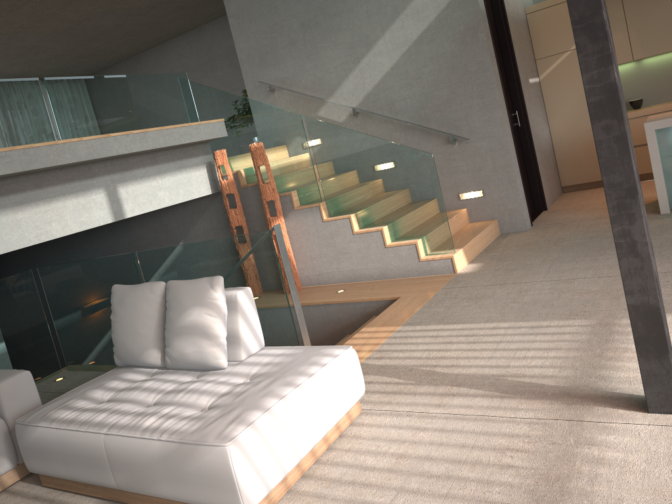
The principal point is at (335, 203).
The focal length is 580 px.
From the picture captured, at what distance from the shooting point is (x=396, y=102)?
679 centimetres

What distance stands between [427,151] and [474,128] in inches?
24.1

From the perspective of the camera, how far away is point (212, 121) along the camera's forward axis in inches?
244

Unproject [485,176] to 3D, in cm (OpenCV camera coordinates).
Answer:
(166, -30, 642)

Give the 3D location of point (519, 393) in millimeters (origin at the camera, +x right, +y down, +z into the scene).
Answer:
(908, 941, 2870)

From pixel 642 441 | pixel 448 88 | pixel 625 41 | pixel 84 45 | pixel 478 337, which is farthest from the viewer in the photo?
pixel 84 45

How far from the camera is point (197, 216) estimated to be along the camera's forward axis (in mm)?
6874

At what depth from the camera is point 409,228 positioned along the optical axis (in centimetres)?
556

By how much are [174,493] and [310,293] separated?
3.50 m

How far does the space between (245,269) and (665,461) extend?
2560 millimetres

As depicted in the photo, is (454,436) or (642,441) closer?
(642,441)

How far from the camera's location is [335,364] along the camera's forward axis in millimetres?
2853

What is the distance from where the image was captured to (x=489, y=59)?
6136 mm

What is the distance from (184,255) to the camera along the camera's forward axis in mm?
4137

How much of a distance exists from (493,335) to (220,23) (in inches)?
365

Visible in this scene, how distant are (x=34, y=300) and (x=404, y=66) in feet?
14.7

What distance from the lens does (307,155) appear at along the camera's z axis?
598 cm

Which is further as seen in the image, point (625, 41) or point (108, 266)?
point (625, 41)

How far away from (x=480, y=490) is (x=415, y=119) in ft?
16.3

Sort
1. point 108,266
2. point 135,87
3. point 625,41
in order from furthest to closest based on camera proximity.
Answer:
1. point 625,41
2. point 135,87
3. point 108,266

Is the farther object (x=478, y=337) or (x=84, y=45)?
(x=84, y=45)

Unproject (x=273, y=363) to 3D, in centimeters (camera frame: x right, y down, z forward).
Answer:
(-32, 83, 299)

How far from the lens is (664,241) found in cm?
473
